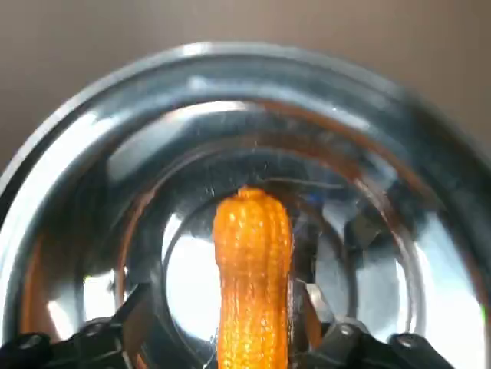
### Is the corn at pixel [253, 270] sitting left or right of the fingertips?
Should be right.

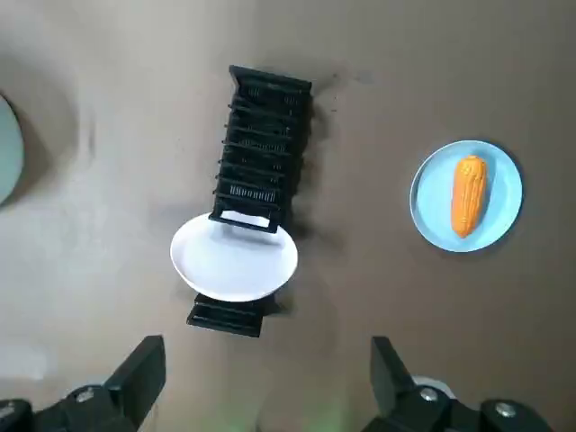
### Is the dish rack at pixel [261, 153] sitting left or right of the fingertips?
Should be left.

